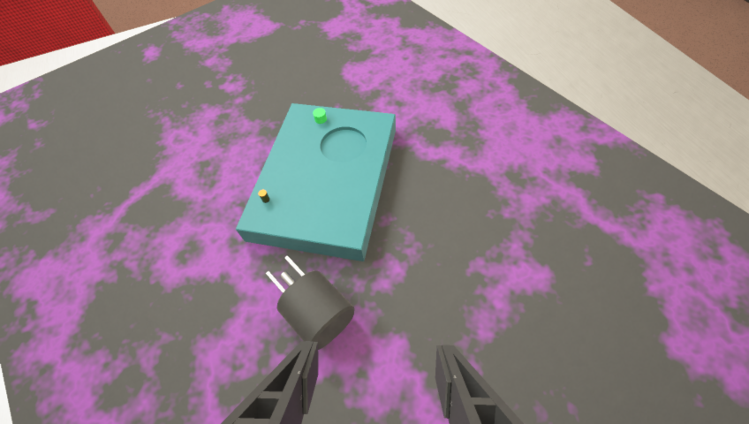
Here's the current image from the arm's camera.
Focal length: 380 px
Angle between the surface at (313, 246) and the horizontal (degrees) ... 90
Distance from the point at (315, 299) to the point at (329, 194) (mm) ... 70
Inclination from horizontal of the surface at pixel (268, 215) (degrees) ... 0
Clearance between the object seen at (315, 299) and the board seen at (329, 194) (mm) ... 13
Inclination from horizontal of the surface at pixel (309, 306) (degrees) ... 3
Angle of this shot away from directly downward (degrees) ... 32
